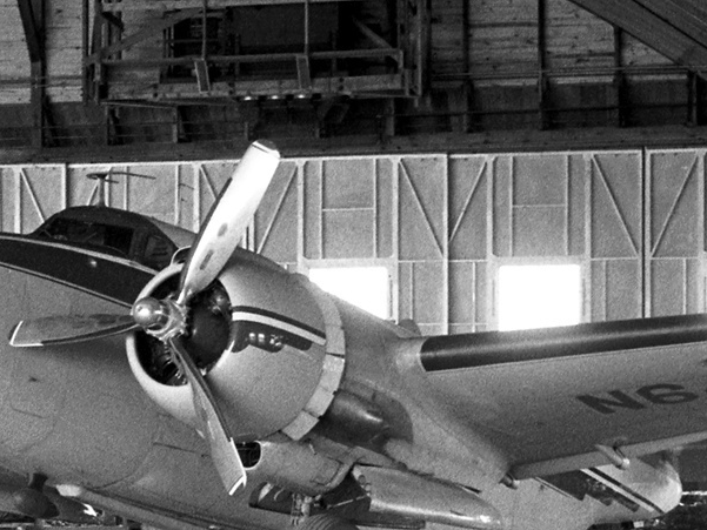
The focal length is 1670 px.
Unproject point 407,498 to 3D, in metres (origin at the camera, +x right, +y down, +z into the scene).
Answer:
(0.53, 2.29, 16.23)

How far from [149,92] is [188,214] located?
227 inches

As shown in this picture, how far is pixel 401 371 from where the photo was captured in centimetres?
1523

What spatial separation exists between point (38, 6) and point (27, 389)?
2398 cm

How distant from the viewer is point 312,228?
36.8 meters

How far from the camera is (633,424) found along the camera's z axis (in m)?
16.4

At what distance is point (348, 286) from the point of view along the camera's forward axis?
36.7m

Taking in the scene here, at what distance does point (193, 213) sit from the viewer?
36920 mm

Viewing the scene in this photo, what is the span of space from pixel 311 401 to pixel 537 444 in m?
3.48

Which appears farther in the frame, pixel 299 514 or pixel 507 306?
pixel 507 306

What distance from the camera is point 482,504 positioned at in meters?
16.8

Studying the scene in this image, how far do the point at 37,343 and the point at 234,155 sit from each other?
74.9 ft

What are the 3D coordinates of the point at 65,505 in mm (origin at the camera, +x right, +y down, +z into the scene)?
(-3316, 2771, 19075)

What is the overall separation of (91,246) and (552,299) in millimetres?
21198

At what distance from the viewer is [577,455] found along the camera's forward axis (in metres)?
17.3

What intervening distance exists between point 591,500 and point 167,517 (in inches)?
250

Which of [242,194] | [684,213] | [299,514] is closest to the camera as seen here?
[242,194]

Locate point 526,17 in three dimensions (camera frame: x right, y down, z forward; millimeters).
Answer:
(3764, -5377, 36811)

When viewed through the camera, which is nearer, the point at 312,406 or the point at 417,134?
the point at 312,406

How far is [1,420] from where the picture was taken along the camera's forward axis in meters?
15.1

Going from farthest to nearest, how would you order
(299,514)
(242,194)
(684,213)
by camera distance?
(684,213)
(299,514)
(242,194)

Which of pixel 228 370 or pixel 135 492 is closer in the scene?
pixel 228 370

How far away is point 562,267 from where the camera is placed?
35.9m
